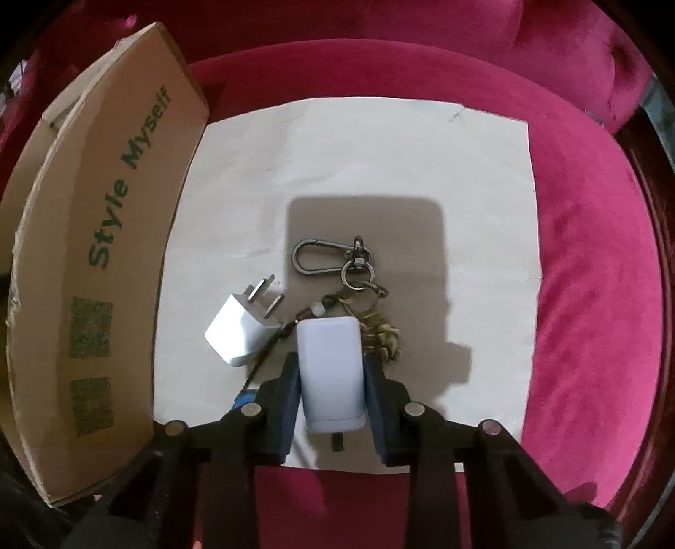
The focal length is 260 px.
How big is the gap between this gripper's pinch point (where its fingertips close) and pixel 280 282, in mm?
53

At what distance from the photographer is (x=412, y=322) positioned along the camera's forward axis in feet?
0.437

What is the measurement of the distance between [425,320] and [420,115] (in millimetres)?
133

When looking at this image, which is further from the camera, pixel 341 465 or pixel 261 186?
pixel 261 186

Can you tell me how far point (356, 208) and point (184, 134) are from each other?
5.63 inches

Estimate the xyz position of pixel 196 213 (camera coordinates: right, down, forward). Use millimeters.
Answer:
(-95, -54, 156)

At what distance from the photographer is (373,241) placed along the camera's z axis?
14.0 cm

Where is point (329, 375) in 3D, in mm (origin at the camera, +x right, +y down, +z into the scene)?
(-2, 35, 104)

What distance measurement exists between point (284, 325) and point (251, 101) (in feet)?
0.618

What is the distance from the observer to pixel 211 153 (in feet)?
0.533

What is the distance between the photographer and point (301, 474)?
0.413 ft

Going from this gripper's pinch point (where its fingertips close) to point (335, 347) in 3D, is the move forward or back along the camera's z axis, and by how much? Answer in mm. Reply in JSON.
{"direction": "back", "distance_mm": 22}

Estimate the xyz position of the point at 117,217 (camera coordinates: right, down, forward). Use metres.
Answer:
(-0.121, -0.042, 0.103)

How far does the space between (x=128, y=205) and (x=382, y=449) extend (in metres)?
0.172

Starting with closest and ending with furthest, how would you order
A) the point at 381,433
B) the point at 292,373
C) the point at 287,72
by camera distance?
the point at 381,433
the point at 292,373
the point at 287,72

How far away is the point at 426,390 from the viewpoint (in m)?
0.127

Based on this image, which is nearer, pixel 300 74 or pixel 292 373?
pixel 292 373

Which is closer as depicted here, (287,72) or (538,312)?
(538,312)

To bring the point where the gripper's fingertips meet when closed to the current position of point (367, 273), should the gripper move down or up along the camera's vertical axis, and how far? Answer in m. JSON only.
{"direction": "up", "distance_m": 0.046}

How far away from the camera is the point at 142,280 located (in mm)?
133

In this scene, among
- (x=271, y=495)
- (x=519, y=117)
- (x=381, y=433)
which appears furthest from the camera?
(x=519, y=117)

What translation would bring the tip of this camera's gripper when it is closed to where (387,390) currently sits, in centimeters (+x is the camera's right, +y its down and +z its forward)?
(1.9, 0.1, -3.8)

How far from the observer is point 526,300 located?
0.129 m

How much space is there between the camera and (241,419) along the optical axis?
7.1 centimetres

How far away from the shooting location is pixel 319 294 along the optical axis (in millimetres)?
140

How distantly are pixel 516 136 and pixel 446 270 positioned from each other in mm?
120

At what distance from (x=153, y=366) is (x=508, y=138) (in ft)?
0.974
